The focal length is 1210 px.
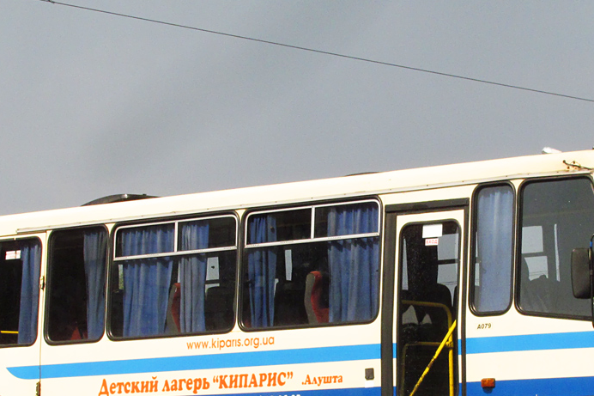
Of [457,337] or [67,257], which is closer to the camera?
[457,337]

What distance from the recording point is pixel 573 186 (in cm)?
986

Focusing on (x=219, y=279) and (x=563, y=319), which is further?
(x=219, y=279)

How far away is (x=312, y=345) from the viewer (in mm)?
11118

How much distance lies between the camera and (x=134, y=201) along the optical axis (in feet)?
42.7

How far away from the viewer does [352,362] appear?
1080 cm

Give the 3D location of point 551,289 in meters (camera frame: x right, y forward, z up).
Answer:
(2.08, 9.76, -0.74)

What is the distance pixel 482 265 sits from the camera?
33.5ft

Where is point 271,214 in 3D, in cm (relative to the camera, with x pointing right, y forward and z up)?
(-25, 1185, -16)

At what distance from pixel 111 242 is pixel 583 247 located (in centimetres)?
553

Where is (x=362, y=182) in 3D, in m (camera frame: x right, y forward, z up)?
(0.61, 11.21, 0.14)

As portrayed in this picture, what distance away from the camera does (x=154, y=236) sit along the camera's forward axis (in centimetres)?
1270

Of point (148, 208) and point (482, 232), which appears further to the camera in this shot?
point (148, 208)

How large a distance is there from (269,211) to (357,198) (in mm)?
1058

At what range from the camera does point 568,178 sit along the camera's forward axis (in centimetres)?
990

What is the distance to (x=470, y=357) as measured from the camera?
10035 millimetres

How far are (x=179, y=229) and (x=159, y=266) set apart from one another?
447mm

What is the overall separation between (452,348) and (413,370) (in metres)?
0.45

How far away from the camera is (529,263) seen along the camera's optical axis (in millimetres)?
9933

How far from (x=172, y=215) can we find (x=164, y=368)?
1.60 m

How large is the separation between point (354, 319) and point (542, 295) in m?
1.90
